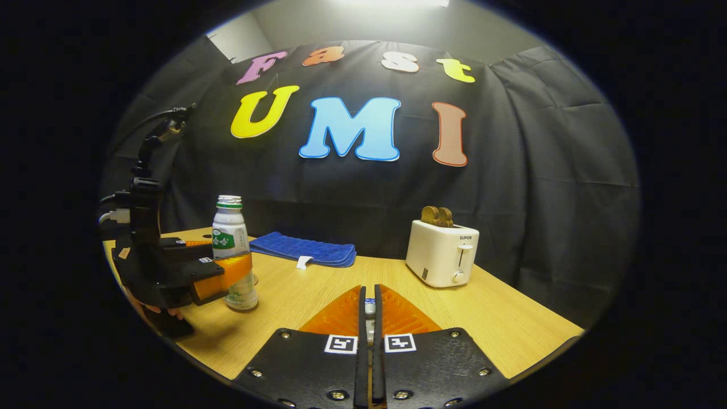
<question>Estimate the camera's range to the toaster at [441, 253].
A. 24.3 centimeters
B. 10.6 centimeters
C. 36.9 centimeters
D. 16.0 centimeters</question>
<answer>C</answer>
<question>The folded blue cloth at [304, 250] closer than 80 centimeters to the lens?
A. Yes
B. No</question>
<answer>A</answer>
<question>what depth is the surface at [325, 86] at
A. 59.7 centimeters
B. 31.1 centimeters</question>
<answer>A</answer>
<question>Need to know if the surface at [246, 291] is further from the camera than the surface at [359, 201].
A. Yes
B. No</question>
<answer>B</answer>
<question>the surface at [440, 213] or the surface at [350, 80] nearer to camera
A. the surface at [350, 80]
B. the surface at [440, 213]</question>
<answer>B</answer>
